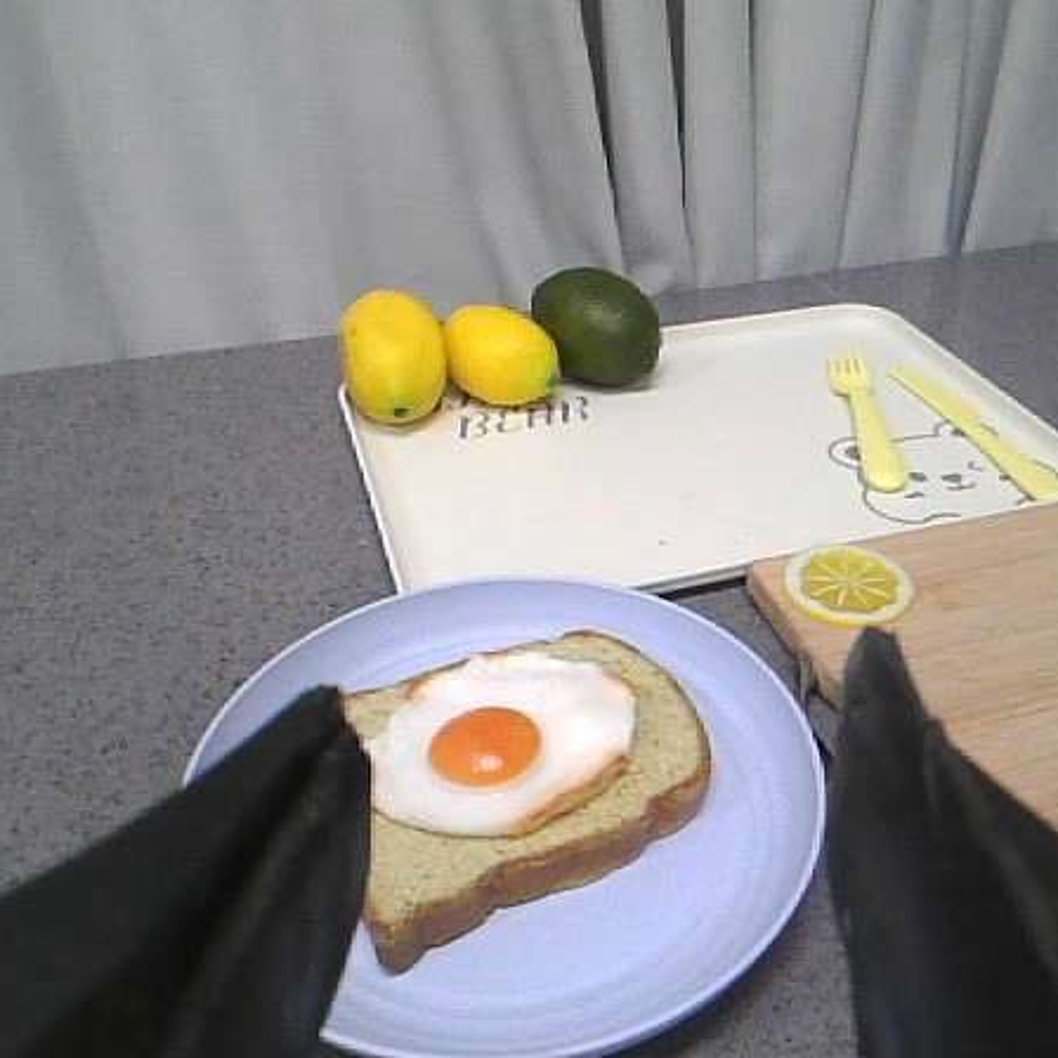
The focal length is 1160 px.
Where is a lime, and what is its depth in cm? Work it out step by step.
Location: (598, 312)
Edges: (571, 270), (631, 380)
Size in pixels = √((631 - 571)² + (380 - 270)²) = 125 px
Real size ≈ 7.6 cm
Depth = focal length × real size / size in pixels = 1160 × 7.6 / 125 = 70.5 cm
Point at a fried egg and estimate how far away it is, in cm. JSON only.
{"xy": [504, 742], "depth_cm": 41.5}
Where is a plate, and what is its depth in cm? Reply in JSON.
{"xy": [577, 974], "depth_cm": 37.8}
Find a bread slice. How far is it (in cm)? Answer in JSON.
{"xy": [435, 886], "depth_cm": 38.0}
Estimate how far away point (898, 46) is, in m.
0.824
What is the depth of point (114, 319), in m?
0.743
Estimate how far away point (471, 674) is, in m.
0.454
